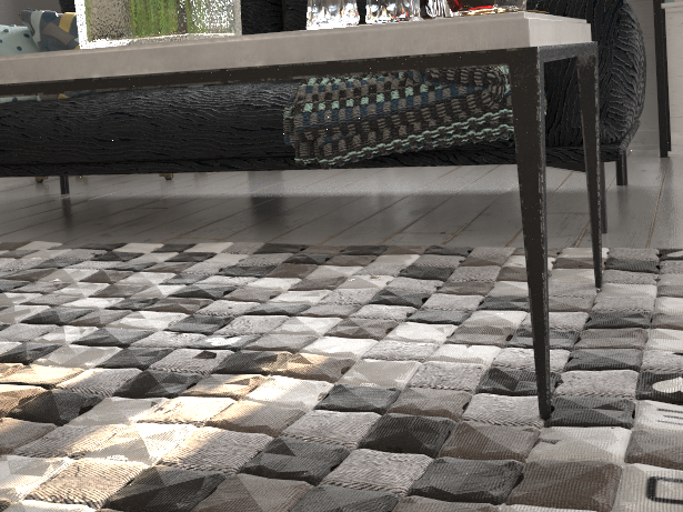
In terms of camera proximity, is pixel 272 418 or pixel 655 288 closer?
pixel 272 418

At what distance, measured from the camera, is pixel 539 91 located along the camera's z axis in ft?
3.73

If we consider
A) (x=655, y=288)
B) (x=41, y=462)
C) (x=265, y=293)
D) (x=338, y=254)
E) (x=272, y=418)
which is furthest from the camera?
(x=338, y=254)

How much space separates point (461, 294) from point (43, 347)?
2.51 feet

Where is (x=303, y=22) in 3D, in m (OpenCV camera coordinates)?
(-0.12, -0.75, 3.12)

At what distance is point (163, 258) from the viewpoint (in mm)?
2379

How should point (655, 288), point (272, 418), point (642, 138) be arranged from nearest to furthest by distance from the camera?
point (272, 418)
point (655, 288)
point (642, 138)

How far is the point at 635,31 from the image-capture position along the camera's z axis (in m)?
2.40

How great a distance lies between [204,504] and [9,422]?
0.42m

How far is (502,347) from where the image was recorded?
1545mm

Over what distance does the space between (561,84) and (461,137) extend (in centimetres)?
27

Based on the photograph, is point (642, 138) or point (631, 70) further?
point (642, 138)

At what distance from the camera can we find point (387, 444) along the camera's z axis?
3.87 feet

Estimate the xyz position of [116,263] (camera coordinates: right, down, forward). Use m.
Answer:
(-0.54, 0.02, 2.35)

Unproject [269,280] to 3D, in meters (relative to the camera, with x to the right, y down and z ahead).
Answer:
(-0.15, 0.05, 2.10)

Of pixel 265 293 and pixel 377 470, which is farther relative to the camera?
pixel 265 293

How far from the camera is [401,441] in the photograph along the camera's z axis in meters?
1.18

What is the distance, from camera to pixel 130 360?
1.56 metres

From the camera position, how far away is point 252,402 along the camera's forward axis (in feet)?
4.38

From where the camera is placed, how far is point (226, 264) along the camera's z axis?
2269mm

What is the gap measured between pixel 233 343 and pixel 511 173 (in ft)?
7.43

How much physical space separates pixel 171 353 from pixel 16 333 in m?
0.37

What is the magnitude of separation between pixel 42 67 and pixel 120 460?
565 mm
